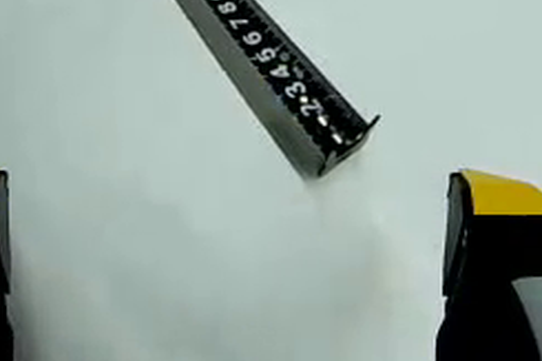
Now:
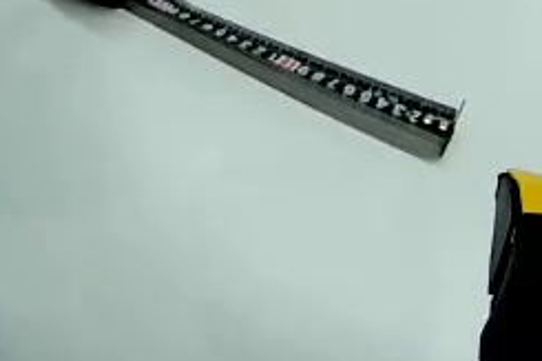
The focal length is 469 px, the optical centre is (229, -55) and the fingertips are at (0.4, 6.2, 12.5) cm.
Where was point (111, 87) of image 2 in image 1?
out of view
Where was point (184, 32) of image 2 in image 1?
out of view
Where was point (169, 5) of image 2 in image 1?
out of view
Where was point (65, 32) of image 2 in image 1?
out of view
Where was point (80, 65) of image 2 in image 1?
out of view
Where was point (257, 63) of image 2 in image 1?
out of view
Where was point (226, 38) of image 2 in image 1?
out of view
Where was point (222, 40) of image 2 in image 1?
out of view
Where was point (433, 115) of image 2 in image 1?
[332, 118]
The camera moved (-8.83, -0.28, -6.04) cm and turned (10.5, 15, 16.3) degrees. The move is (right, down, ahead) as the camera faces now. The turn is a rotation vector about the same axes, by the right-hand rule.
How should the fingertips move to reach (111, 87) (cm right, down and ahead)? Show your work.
In image 1: out of view, so can't triangulate
Depth by eye ≈ 26.4 cm
Right of the camera ≈ -7.0 cm
Down from the camera ≈ 8.4 cm
Offset = (right, down, depth) - fingertips = (-7.0, 8.4, 26.4) - (0.4, 6.2, 12.5) = (-7.4, 2.2, 13.9) cm
Would the fingertips close on that exact spot? no
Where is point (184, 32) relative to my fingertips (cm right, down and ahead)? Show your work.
In image 1: out of view, so can't triangulate
Depth by eye ≈ 29.4 cm
Right of the camera = (x - centre x) × depth / focal length = (184 - 229) × 29.4 / 469 = -2.8 cm
Down from the camera = (y - centre y) × depth / focal length = (32 - (-55)) × 29.4 / 469 = 5.5 cm
Offset = (right, down, depth) - fingertips = (-2.8, 5.5, 29.4) - (0.4, 6.2, 12.5) = (-3.2, -0.7, 16.9) cm
Would the fingertips close on that exact spot? no
